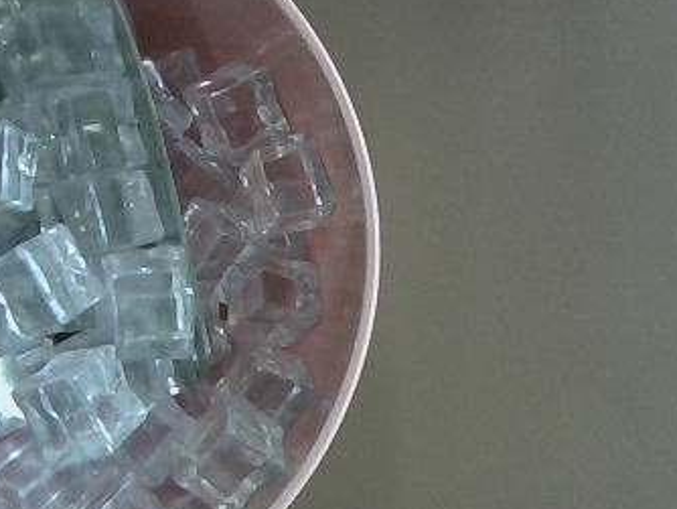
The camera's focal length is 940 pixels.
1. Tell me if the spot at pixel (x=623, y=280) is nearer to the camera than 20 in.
Yes.
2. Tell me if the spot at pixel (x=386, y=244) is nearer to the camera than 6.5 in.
No.
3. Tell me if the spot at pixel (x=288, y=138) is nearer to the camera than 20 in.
Yes.
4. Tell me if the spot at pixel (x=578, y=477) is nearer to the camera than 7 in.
No.
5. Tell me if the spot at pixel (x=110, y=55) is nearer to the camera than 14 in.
Yes.
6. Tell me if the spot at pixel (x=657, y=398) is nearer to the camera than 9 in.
No.
